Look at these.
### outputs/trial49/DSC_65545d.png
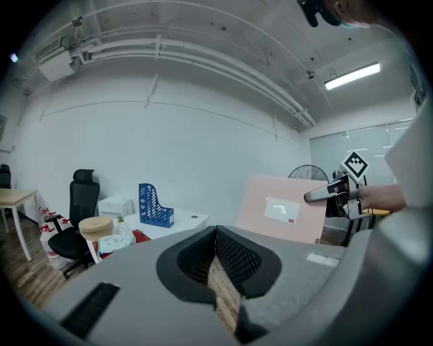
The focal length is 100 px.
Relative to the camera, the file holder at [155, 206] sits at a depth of 0.74 metres.
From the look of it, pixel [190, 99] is 1.37 metres from the camera.
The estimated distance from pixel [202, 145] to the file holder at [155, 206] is 1.01 metres.
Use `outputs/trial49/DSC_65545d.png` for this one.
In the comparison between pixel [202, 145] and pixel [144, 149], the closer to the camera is pixel [144, 149].
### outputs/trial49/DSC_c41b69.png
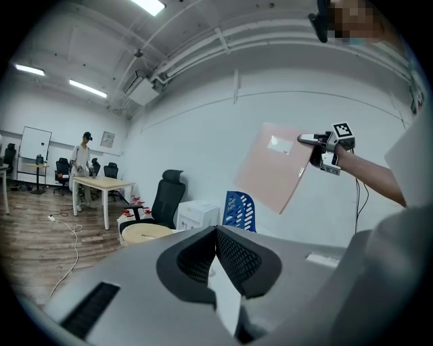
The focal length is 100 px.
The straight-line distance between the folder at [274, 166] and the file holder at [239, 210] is 0.25 metres.
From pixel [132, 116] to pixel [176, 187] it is 4.32 metres.
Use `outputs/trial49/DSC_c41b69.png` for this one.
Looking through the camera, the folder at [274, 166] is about 0.35 metres away.
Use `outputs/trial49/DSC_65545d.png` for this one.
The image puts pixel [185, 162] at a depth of 1.35 metres.
